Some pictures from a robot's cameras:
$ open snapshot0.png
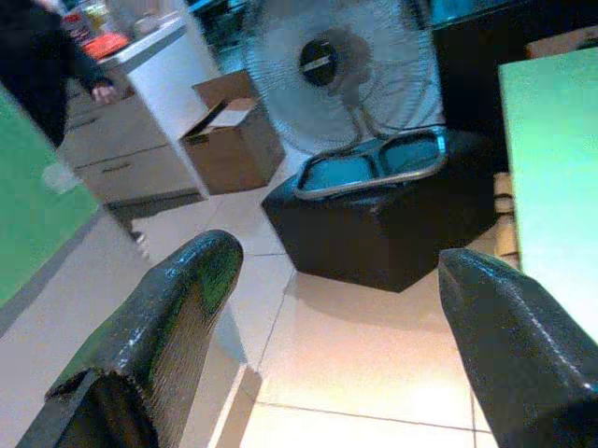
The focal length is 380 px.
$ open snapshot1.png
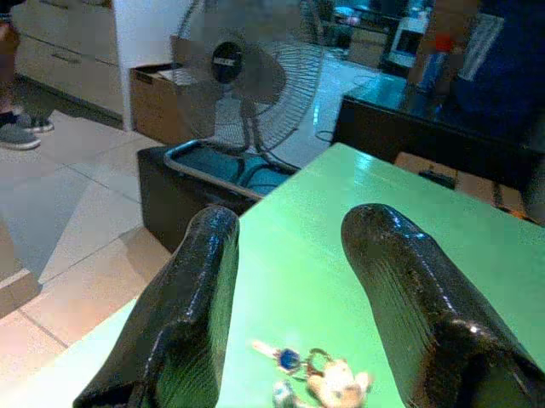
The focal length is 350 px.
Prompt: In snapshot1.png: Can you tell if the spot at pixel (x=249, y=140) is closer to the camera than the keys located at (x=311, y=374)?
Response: nope

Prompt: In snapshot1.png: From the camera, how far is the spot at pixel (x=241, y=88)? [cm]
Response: Close to 82.6cm.

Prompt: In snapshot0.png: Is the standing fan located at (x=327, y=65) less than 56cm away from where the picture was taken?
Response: nope

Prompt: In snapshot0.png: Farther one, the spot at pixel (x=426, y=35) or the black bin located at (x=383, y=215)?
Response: The black bin located at (x=383, y=215), it's more distant.

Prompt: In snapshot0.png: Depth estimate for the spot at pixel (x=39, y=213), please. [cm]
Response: Looks like 55.0cm.

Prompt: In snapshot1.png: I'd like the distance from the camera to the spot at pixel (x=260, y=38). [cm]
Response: Somewhere near 75.8cm.

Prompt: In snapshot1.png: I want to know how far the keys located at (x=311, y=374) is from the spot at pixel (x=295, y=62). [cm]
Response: Straight line: 65.4cm.

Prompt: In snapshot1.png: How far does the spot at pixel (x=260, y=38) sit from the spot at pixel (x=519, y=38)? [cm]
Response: roughly 67.0cm

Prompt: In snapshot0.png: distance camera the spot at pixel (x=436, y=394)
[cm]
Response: The spot at pixel (x=436, y=394) sits about 81.6cm away.

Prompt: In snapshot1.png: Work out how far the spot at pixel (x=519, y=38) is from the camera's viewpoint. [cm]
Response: Around 87.2cm.

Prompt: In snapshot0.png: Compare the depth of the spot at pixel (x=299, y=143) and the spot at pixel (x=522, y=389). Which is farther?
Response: The spot at pixel (x=299, y=143), it's more distant.

